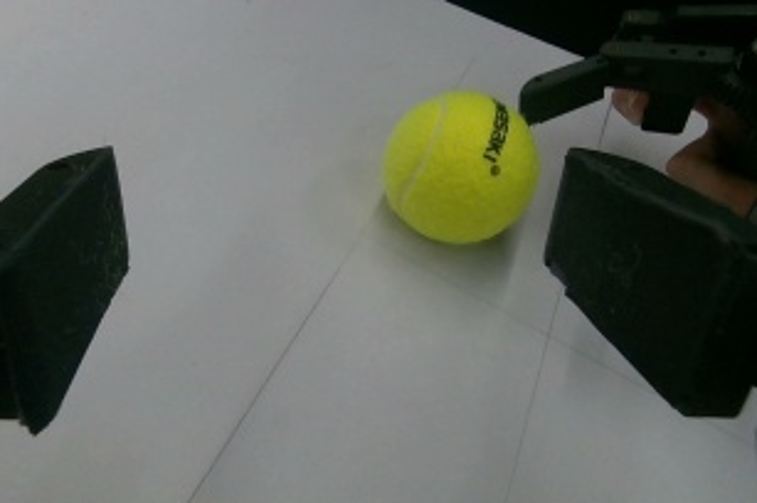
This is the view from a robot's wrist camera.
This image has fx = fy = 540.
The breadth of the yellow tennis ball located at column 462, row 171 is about 6.3 cm.
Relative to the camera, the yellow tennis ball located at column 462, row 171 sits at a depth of 20.8 cm.
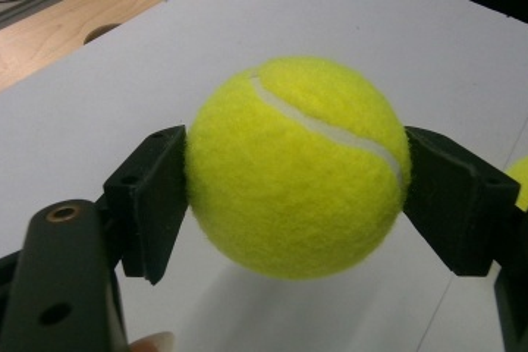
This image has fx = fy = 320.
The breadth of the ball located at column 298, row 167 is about 5.5 cm.
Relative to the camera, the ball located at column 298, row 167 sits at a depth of 6.3 cm.
